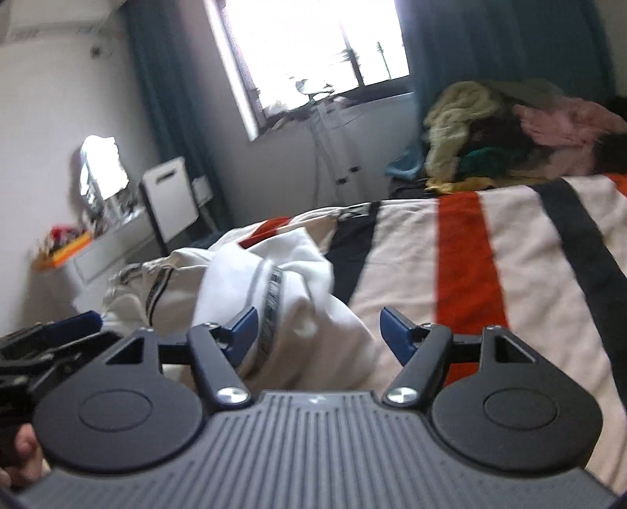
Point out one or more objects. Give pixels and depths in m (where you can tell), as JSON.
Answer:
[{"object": "striped bed", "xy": [529, 274], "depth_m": 0.326}, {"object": "cream garment", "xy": [274, 282]}]

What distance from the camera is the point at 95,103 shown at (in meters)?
1.43

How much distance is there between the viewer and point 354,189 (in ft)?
5.52

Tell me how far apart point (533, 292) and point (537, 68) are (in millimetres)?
1566

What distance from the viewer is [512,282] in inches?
13.00

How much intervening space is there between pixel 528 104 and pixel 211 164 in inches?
79.81

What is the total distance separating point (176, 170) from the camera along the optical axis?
1436 millimetres

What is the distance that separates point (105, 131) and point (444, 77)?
2.21 metres

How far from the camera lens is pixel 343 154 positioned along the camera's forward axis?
5.433ft

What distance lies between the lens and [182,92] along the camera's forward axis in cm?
175.4

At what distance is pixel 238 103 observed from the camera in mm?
1769

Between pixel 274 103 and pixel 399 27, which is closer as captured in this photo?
pixel 399 27

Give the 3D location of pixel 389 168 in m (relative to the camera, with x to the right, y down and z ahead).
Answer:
(0.361, -0.407, 1.479)

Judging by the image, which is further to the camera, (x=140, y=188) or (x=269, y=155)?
(x=269, y=155)

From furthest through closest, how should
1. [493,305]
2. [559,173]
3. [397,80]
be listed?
1. [397,80]
2. [559,173]
3. [493,305]

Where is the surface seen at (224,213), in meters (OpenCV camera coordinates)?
(-0.715, -0.233, 2.074)

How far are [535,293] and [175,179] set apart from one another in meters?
1.62

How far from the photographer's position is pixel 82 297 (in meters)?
0.98
